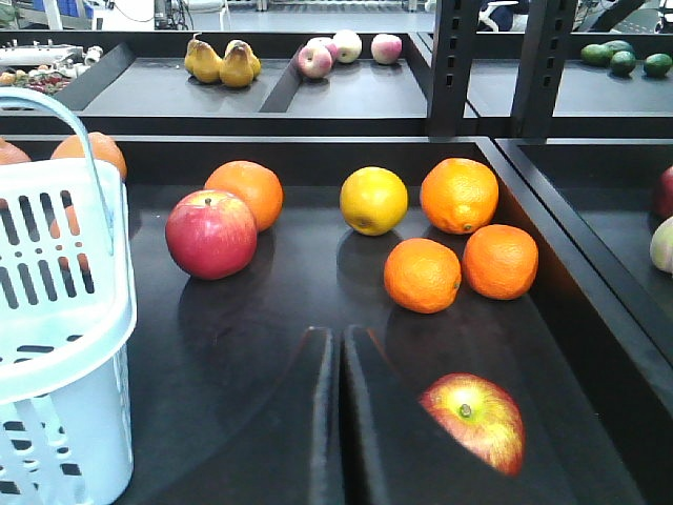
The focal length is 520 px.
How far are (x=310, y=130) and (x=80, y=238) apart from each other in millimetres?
483

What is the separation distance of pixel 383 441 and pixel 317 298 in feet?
1.561

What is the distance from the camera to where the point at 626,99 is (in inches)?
46.87

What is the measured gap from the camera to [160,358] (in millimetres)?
467

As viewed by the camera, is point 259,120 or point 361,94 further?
point 361,94

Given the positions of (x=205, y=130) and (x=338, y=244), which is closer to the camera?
(x=338, y=244)

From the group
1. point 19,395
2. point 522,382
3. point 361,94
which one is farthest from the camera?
point 361,94

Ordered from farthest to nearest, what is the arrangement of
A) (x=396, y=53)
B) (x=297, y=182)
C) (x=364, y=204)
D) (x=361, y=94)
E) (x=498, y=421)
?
(x=396, y=53), (x=361, y=94), (x=297, y=182), (x=364, y=204), (x=498, y=421)

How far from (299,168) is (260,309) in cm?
30.2

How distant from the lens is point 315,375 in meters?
0.093

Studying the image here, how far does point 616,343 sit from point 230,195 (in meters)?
0.398

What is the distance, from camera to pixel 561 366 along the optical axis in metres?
0.468

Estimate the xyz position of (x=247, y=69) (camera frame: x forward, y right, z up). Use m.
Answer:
(1.343, -0.245, 0.437)

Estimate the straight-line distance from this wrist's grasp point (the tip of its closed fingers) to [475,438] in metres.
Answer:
0.245

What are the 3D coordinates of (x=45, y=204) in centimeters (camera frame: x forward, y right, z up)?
(50.6, -28.8, 3.4)

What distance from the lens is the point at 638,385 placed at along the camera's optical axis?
1.205ft

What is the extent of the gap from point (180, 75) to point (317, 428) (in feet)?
4.732

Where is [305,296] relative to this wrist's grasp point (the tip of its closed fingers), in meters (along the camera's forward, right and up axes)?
(0.430, -0.039, -0.030)

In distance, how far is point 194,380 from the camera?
0.446 metres

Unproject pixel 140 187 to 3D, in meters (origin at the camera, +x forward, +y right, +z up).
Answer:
(0.772, -0.299, 0.077)

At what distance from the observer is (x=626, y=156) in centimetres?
77.2

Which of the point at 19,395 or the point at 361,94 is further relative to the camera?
the point at 361,94

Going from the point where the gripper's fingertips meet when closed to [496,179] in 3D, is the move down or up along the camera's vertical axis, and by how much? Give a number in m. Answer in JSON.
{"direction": "up", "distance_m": 0.106}

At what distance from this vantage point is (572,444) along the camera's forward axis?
1.290ft

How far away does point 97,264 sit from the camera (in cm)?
49.2

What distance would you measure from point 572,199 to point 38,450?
696 mm

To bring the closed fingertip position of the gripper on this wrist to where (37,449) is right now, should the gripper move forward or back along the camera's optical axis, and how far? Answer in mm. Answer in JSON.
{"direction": "forward", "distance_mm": 159}
